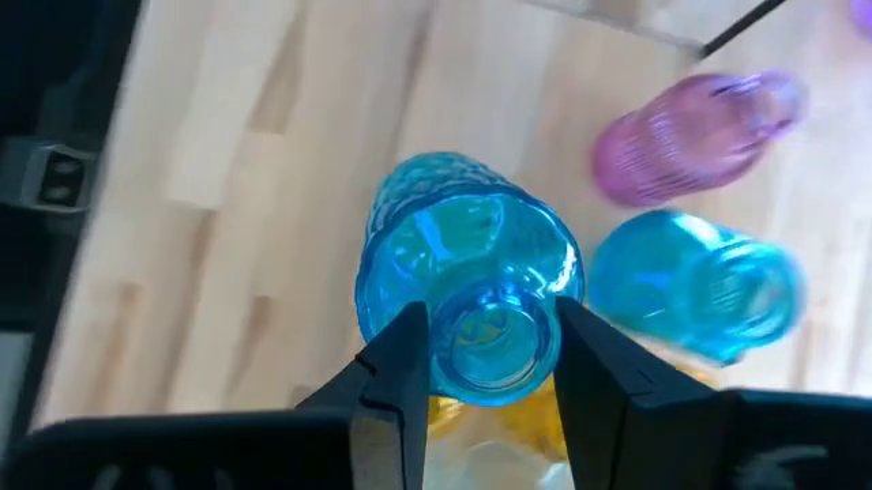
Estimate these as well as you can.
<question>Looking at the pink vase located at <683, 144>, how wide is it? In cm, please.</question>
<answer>5.7</answer>
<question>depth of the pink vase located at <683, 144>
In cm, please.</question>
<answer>22.9</answer>
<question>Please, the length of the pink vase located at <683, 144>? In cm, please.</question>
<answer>12.5</answer>
